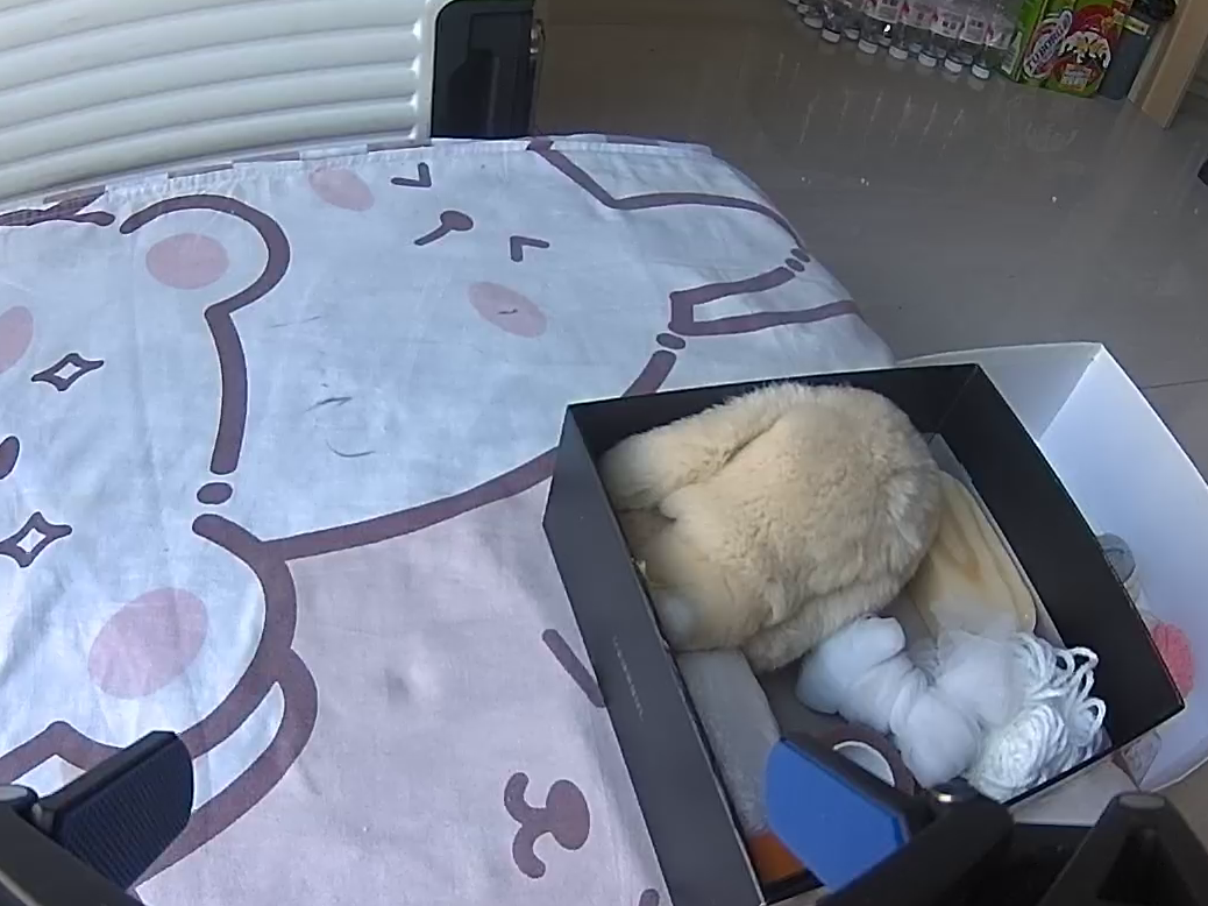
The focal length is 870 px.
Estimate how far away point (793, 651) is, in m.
0.286
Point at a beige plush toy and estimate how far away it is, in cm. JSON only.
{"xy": [774, 515], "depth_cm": 27.1}
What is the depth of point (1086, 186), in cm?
99.6
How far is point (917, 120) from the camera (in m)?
1.022
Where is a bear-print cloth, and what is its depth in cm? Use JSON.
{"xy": [205, 458], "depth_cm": 36.1}
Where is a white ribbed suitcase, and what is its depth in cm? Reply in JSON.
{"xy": [205, 6], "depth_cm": 40.0}
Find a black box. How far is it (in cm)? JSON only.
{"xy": [690, 820], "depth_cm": 24.1}
